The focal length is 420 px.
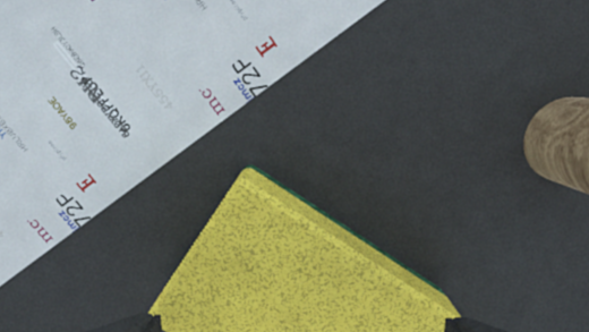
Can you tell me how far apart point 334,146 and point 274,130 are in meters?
0.02

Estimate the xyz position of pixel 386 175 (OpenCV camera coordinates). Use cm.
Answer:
(3.6, 0.4, 16.5)

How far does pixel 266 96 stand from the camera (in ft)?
0.52

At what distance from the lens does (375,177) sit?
0.17 metres

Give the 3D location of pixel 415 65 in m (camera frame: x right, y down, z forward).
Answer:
(0.045, -0.037, 0.157)

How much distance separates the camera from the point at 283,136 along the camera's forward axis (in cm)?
16.3

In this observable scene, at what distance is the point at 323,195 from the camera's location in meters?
0.17

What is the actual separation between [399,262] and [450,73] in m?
0.08

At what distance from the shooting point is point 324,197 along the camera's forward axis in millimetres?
167

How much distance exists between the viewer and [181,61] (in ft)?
0.52

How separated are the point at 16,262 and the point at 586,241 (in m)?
0.23

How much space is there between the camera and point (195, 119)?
16.1cm

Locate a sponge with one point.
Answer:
(300, 296)

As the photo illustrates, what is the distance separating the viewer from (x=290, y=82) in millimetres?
159

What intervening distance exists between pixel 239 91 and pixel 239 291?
7.3cm
